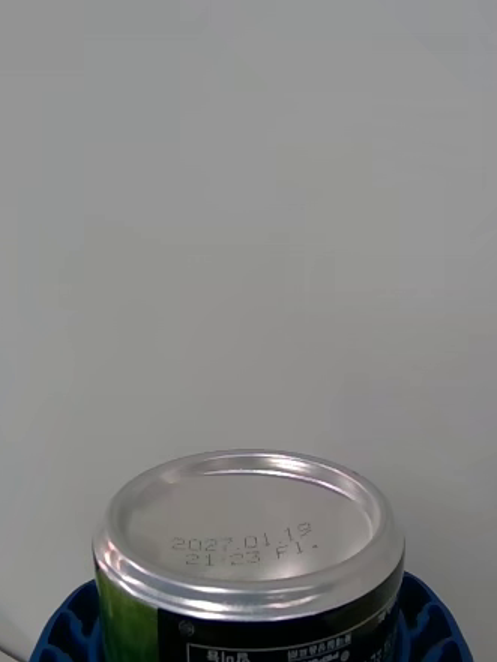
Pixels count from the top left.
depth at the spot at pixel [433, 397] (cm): 20.1
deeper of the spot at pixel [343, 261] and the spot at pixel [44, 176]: spot at pixel [44, 176]
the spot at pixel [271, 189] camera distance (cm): 20.2
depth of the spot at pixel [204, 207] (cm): 21.8
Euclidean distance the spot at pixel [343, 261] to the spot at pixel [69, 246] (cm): 12.5
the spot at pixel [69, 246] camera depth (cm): 26.0
